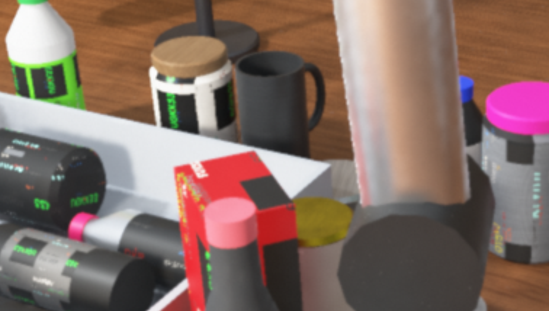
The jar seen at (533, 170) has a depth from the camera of 108.2 centimetres.
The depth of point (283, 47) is 160.9 centimetres.
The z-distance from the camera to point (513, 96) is 110.6 centimetres.
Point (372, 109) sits 77.9 centimetres from the camera.
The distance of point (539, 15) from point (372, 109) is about 92.7 centimetres.
